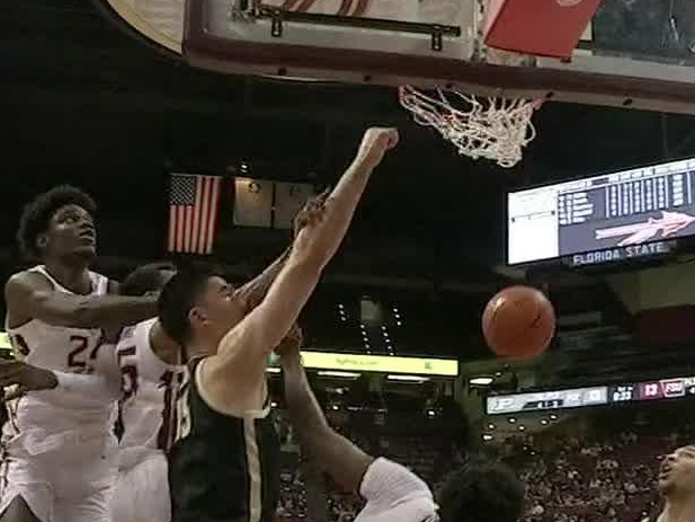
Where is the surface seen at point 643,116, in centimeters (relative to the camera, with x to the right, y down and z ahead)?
(623, -304, 2495)

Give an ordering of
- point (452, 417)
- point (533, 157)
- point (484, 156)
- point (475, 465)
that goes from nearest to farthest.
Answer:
point (475, 465), point (484, 156), point (533, 157), point (452, 417)

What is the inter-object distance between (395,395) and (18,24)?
60.1ft

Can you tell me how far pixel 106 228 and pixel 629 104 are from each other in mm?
26695

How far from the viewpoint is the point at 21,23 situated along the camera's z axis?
22.0 metres

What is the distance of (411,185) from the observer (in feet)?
95.9

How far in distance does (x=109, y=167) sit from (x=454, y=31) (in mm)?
23532

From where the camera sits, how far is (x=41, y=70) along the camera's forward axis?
23709 mm

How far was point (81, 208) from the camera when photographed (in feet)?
15.9

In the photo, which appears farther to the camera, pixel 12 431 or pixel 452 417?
pixel 452 417

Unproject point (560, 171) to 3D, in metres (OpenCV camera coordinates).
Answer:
(5.06, -2.12, 28.35)

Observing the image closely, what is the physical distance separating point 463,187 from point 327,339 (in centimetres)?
710

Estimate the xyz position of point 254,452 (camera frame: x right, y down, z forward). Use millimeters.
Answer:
(-250, 515, 3246)

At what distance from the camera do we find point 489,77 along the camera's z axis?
5.57m

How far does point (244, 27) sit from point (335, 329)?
94.8 ft

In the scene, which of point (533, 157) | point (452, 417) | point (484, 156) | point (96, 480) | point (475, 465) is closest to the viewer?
point (475, 465)

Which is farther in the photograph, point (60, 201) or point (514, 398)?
point (514, 398)

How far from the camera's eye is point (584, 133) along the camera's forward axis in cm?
2580

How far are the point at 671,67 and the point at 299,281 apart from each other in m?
3.32

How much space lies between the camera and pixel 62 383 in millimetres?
4649

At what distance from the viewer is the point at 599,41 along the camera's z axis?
5.71 metres

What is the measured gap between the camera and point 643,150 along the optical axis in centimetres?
2645

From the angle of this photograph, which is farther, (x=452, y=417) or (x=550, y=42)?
(x=452, y=417)
